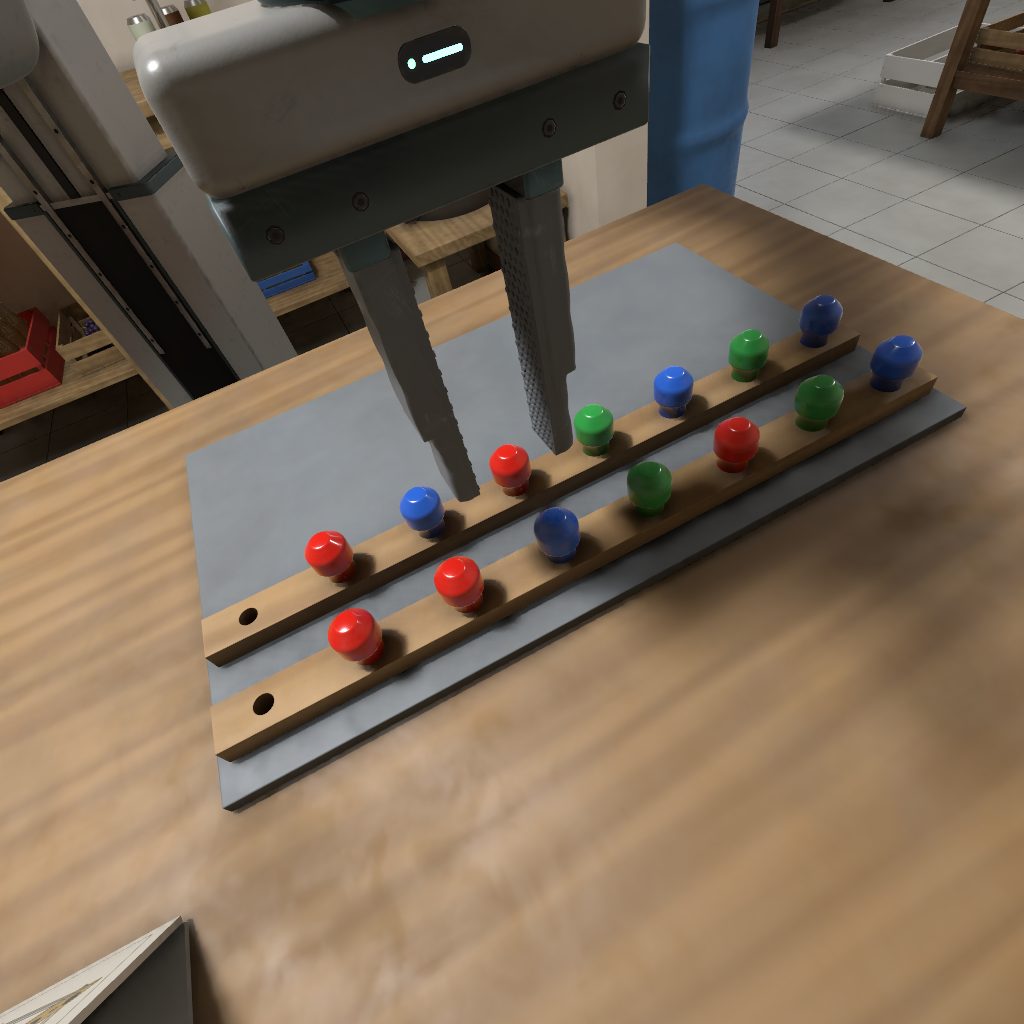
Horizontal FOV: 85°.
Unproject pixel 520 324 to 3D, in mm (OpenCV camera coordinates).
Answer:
(4, -77, 227)

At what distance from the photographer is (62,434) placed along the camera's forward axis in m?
2.126

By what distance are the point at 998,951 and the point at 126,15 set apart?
8.542 ft

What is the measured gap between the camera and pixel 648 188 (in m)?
1.590

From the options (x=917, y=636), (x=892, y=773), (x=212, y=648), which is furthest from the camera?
(x=212, y=648)

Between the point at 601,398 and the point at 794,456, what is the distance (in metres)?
0.141

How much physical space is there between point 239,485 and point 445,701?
0.248 m

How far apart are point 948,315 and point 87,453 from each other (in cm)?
73.0

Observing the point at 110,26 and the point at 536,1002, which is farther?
the point at 110,26

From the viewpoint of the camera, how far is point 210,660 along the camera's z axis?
32.0cm

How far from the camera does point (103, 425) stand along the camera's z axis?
211.5cm

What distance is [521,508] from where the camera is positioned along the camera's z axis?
35.2 centimetres

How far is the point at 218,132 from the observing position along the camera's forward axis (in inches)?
4.89

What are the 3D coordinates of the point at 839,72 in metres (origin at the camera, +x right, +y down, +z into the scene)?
(1.793, -2.406, 3.024)

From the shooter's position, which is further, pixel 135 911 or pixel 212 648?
pixel 212 648

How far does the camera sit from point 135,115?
0.758 metres

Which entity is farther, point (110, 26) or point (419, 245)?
point (110, 26)

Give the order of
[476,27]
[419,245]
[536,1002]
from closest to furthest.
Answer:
[476,27], [536,1002], [419,245]

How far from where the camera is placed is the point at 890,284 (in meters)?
0.453

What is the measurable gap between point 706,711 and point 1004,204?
2675 mm

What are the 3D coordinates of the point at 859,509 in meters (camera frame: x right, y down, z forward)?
(0.206, -0.001, 0.328)

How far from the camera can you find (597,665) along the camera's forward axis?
297 millimetres
